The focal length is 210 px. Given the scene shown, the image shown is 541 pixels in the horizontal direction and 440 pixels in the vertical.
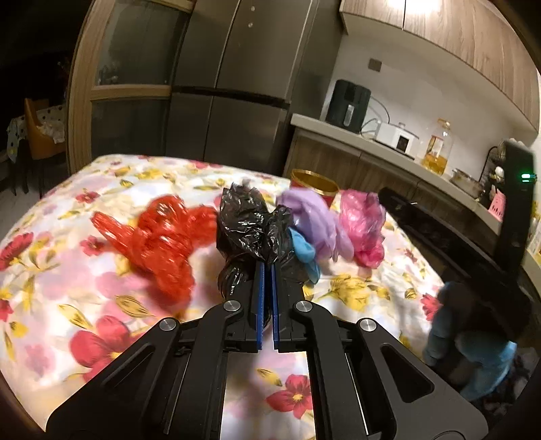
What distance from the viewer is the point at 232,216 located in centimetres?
13.7

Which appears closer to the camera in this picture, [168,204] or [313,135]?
[168,204]

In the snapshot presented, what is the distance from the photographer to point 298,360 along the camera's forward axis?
5.38 inches

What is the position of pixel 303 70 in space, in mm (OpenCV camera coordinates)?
(155, -634, 733)

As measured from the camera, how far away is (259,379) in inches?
4.54

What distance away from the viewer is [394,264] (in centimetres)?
29.6

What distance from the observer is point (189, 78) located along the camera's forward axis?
857 mm

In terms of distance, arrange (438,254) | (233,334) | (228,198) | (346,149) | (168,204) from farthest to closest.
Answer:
(346,149) > (168,204) > (228,198) > (438,254) > (233,334)

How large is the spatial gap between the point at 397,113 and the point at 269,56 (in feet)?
3.070

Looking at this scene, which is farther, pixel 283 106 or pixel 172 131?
pixel 172 131

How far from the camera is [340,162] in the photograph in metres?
0.853

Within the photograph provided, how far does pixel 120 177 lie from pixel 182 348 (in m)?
0.354

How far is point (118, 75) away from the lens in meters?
0.658

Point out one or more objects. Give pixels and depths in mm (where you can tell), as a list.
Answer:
- black bag (252, 223): 134 mm
- floral tablecloth (68, 278)

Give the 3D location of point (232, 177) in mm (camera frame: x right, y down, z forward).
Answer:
(-72, -77, 409)

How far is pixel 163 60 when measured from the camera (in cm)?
85.7

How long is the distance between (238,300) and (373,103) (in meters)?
1.459

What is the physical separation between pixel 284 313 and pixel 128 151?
1.287 meters
